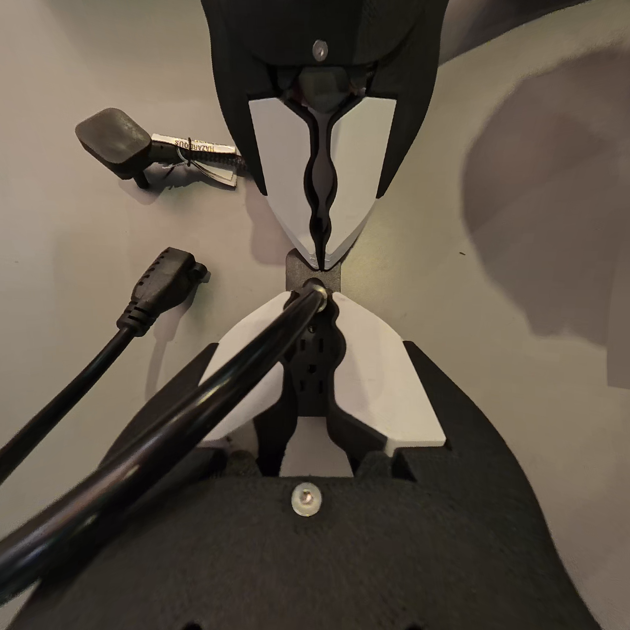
distance camera to the spot at pixel (299, 114) (centimeters)	11.8
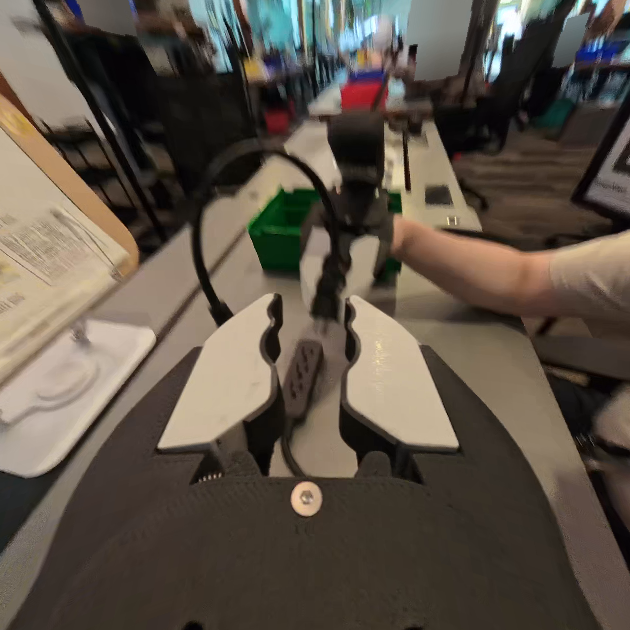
distance camera to the spot at pixel (287, 290) (centimeters)	51.7
